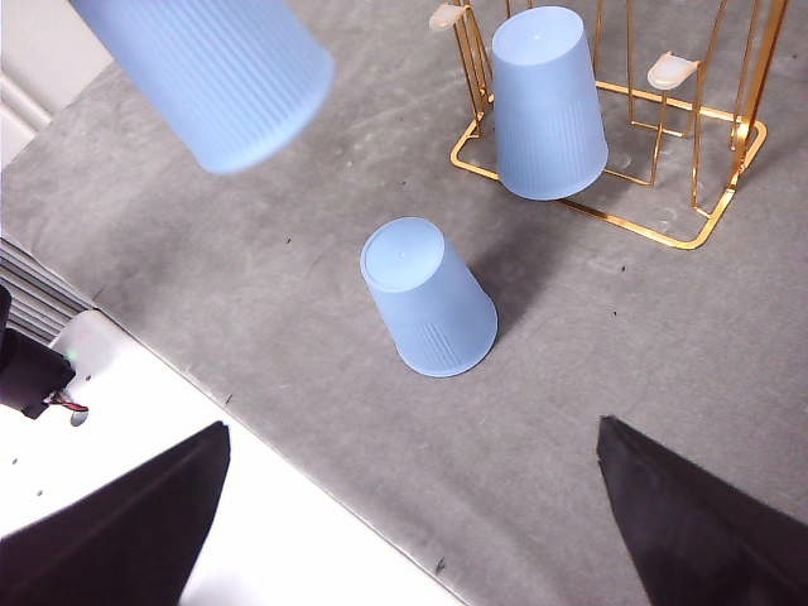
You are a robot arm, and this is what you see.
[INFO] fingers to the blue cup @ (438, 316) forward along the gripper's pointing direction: 24 cm.
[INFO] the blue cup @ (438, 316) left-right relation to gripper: Right.
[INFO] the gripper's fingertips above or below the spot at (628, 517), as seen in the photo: Above.
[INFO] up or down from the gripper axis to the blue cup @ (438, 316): Down.
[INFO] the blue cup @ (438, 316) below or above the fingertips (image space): Above.
